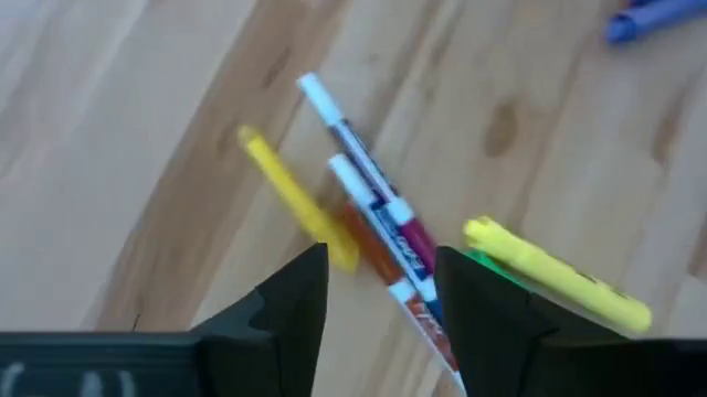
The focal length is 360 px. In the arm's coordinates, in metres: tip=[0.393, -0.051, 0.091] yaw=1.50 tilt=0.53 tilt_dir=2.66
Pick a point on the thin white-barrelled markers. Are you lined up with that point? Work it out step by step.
Thin white-barrelled markers: at (381, 226)
Where the gripper would land: (342, 259)
Offset right in the image ≈ 0.019 m
Offset up in the image ≈ 0.017 m
Image right, in the arm's axes = (cos(yaw), sin(yaw)) = (cos(1.50), sin(1.50)) = (0.071, 0.997)
Image up, in the arm's axes = (-sin(yaw), cos(yaw)) = (-0.997, 0.071)
Move = offset right · image right + offset up · image up = 0.019 · (0.071, 0.997) + 0.017 · (-0.997, 0.071) = (-0.016, 0.020) m
Target = tip + move = (0.393, -0.051) + (-0.016, 0.020) = (0.377, -0.031) m
Distance to move = √((-0.016)² + 0.020²) = 0.026 m
Lined up (within 0.02 m)? 0.026 ≥ 0.02, so no
